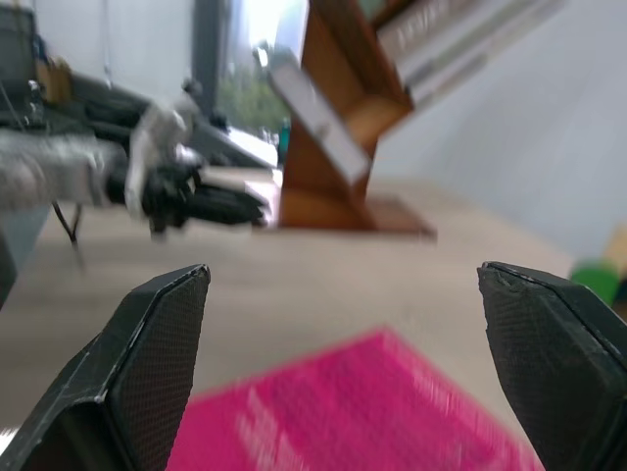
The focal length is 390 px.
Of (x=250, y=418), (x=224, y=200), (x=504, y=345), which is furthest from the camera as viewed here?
(x=224, y=200)

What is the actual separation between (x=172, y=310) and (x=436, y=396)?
251mm

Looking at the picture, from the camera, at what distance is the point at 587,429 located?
61mm

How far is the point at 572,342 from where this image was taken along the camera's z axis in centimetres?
6.3

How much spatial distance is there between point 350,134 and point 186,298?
0.483m

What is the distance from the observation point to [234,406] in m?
0.233

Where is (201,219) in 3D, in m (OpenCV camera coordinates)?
(-0.098, -0.015, 0.357)

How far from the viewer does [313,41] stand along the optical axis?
523mm

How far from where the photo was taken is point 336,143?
0.527 m

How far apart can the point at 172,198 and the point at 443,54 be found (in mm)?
350

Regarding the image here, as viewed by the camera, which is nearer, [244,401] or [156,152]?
[244,401]

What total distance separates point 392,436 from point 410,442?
0.038ft

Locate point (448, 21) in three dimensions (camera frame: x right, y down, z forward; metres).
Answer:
(0.161, -0.245, 0.438)

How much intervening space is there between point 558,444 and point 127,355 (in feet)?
0.248

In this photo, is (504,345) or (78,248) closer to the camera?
(504,345)

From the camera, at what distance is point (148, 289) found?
7.5cm

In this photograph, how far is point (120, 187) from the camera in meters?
0.362

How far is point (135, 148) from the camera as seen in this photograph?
35.0 cm

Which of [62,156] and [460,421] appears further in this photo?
[62,156]

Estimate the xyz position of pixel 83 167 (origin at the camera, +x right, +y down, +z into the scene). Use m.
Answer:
(-0.208, -0.063, 0.357)

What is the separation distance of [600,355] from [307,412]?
208mm

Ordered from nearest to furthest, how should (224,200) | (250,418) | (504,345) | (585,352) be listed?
(585,352)
(504,345)
(250,418)
(224,200)

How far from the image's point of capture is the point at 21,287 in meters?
0.310
